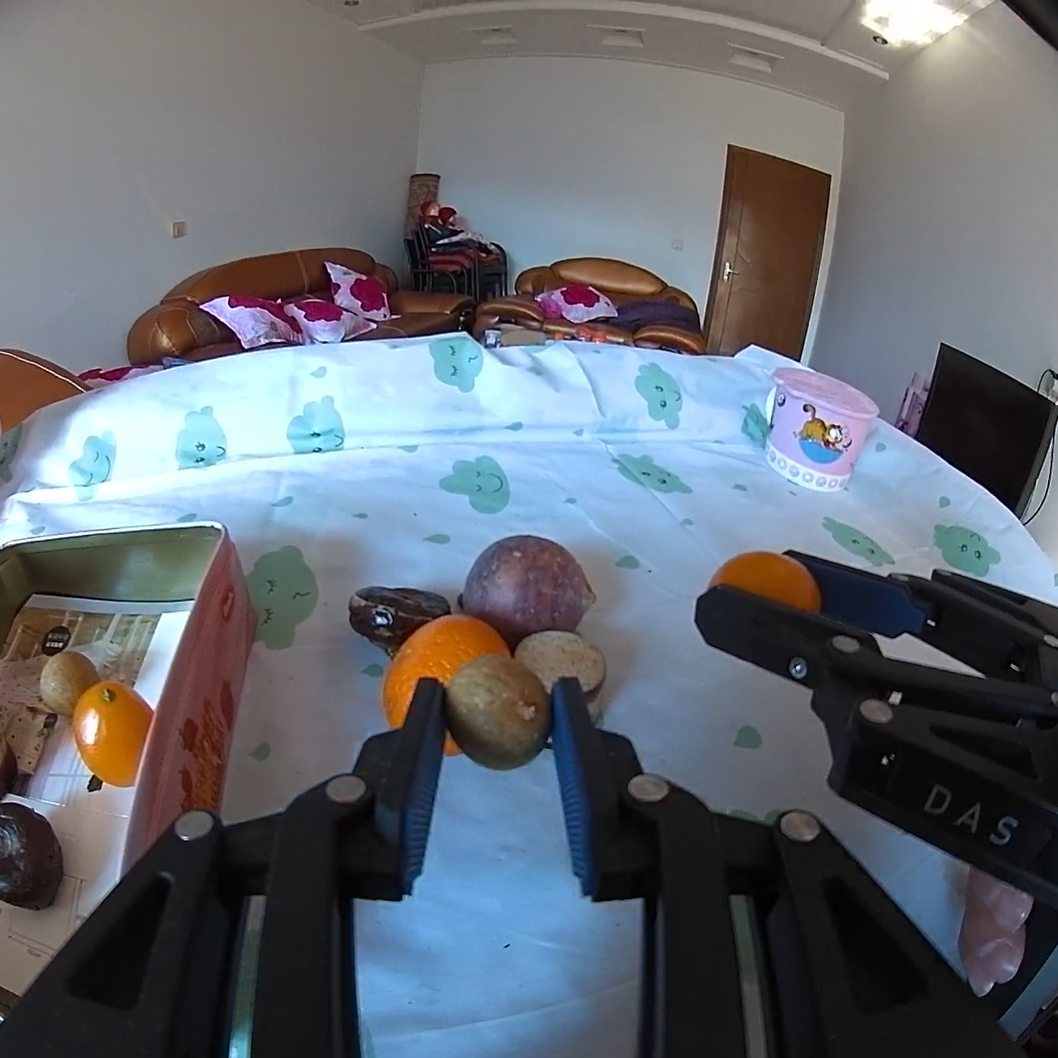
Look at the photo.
Input: Measured side to side, is the brownish-green round fruit at (495, 695) larger than 40 millimeters?
Output: no
Input: Of the two, the pink cartoon cup and the brownish-green round fruit at (495, 695), which is closest to the camera?
Output: the brownish-green round fruit
